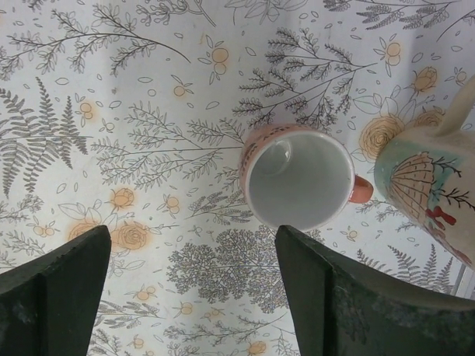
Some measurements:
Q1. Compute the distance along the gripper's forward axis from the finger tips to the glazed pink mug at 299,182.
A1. Around 9.3 cm.

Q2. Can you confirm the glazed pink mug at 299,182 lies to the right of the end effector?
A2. Yes.

